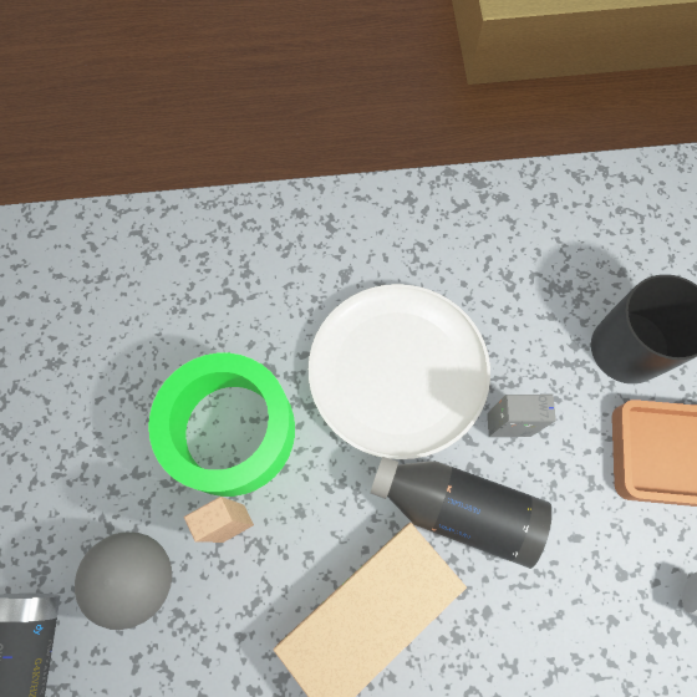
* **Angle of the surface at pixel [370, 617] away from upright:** 90°
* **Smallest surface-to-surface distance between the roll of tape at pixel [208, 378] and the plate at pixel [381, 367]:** 0.02 metres
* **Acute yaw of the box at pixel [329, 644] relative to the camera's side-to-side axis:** 41°
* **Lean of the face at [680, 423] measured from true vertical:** 90°
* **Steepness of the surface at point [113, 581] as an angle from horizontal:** 8°
